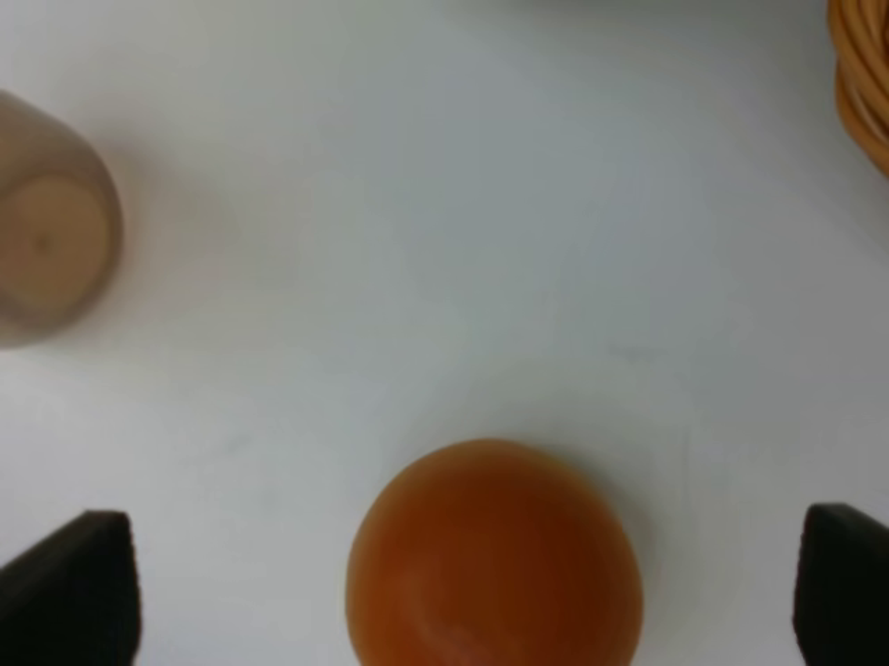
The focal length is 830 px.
1. Moving forward 20 cm along where it's aimed, does the hand stay short of the cup seen at 49,237? (yes/no)
no
2. Is the peach seen at 493,554 positioned less than 10 cm from the arm's fingertips? (yes/no)
yes
3. The gripper needs to line up with the cup seen at 49,237; what side-to-side move does that take? Measure in cm.
The left/right gap between the gripper fingers and the cup seen at 49,237 measures 9.6 cm left.
4. Would you say the end effector should go up or down, in its camera view, to point directly at the cup seen at 49,237?
The gripper, to aim squarely at the cup seen at 49,237, must move in the image up.
